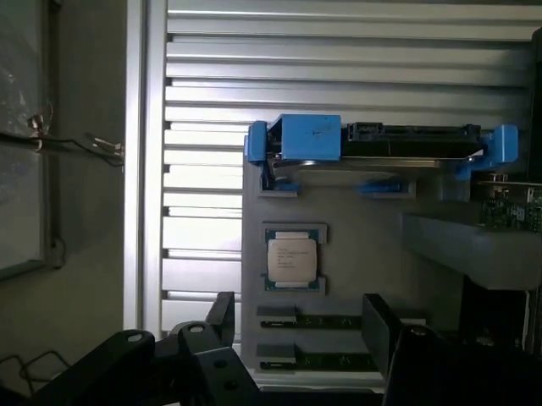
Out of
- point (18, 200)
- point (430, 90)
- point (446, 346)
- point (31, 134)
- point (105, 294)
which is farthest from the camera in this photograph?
point (105, 294)

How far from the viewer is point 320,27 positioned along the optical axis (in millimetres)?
301

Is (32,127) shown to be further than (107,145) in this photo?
No

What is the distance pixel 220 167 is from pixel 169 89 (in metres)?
0.087

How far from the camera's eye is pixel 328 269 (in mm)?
301

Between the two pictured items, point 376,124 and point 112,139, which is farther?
point 112,139

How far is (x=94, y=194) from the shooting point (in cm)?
114.9

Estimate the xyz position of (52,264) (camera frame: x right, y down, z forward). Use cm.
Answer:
(-74.2, 19.6, 112.6)

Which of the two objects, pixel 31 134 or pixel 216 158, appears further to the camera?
pixel 31 134

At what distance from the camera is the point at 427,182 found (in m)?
0.296

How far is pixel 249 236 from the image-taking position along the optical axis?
0.992ft

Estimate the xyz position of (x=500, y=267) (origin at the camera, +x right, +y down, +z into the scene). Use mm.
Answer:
(113, 30, 162)

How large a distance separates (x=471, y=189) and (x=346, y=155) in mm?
169

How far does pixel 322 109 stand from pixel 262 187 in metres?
0.099

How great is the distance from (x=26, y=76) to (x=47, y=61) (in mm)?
92

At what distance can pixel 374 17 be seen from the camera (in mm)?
299

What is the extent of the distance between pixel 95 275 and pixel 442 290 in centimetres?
116.8

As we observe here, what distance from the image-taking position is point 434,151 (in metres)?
0.150

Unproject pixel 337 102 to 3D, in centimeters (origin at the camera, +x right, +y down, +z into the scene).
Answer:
(6.1, -9.5, 30.4)

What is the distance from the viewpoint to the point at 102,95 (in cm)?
111.2

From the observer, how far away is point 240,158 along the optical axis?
1.009 ft

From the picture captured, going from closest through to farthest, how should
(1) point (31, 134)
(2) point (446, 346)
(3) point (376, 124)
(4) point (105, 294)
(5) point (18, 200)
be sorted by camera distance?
(2) point (446, 346), (3) point (376, 124), (1) point (31, 134), (5) point (18, 200), (4) point (105, 294)

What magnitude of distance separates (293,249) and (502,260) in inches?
6.24
